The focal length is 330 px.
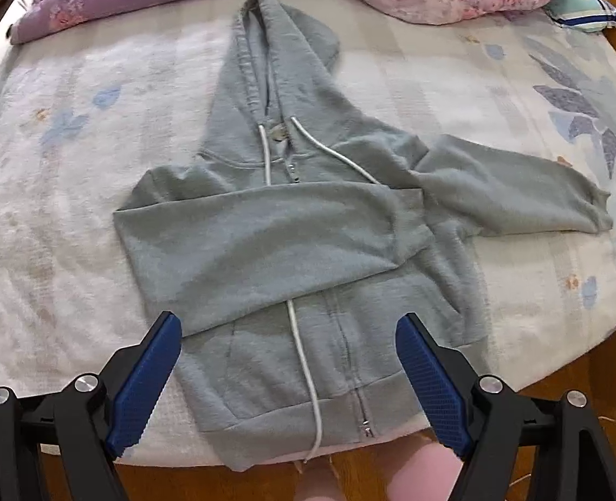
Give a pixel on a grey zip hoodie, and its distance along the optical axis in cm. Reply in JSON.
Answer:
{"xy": [288, 237], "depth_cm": 43.2}

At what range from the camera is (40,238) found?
40.9 cm

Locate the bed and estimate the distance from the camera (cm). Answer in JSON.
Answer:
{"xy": [44, 182], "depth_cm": 43.1}

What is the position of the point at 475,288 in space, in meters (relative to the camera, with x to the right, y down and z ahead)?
(0.236, 0.056, 0.425)

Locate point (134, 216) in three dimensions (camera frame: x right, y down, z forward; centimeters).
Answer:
(-24.5, -4.6, 42.1)

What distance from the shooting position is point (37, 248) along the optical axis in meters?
0.40

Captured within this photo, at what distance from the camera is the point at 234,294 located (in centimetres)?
40.7

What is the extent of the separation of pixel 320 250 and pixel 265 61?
341mm

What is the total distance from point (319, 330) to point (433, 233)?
0.655 ft

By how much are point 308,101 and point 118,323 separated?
0.43 metres

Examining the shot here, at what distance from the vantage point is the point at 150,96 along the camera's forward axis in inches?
19.05

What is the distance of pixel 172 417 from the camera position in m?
0.37

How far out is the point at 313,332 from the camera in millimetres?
405

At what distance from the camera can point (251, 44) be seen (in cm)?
50.9

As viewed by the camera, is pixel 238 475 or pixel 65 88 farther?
pixel 238 475

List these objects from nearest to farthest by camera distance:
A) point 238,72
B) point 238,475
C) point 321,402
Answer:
point 321,402 < point 238,72 < point 238,475

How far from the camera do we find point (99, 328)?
1.278 ft

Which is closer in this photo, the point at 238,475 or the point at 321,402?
the point at 321,402

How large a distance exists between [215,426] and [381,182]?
0.39 meters
